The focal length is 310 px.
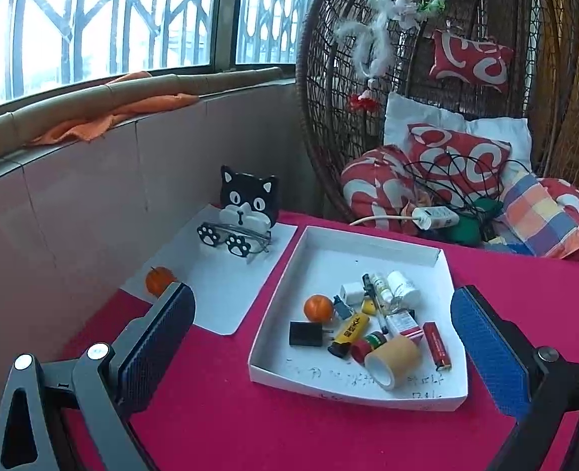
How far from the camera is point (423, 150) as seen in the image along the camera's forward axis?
0.889 m

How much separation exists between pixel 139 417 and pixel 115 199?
0.948 ft

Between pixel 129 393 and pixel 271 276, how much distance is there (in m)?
0.430

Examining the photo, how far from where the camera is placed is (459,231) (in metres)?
0.647

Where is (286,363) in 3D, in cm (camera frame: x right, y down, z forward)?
(-0.7, 15.6, 35.8)

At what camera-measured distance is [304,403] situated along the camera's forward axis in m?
0.311

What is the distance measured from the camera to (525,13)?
86.9cm

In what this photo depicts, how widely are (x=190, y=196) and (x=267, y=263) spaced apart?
0.207m

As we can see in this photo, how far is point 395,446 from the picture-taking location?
261mm

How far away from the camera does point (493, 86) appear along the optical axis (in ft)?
2.725

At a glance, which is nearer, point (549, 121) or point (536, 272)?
point (536, 272)

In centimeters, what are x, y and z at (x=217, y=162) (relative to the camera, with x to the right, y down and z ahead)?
(-15.9, -15.5, 64.8)

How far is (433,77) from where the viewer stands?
3.022 ft

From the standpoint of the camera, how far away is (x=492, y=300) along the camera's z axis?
0.439m

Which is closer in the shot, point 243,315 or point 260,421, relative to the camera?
point 260,421

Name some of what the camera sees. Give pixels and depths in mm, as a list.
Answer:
- orange [317,307]: 403 mm
- red lighter [437,345]: 362 mm
- red table [276,452]: 260 mm
- white tray [366,246]: 540 mm
- cat stand [248,196]: 558 mm
- tape roll [392,359]: 311 mm

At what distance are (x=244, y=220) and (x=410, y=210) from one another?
0.360 meters

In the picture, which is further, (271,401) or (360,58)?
(360,58)
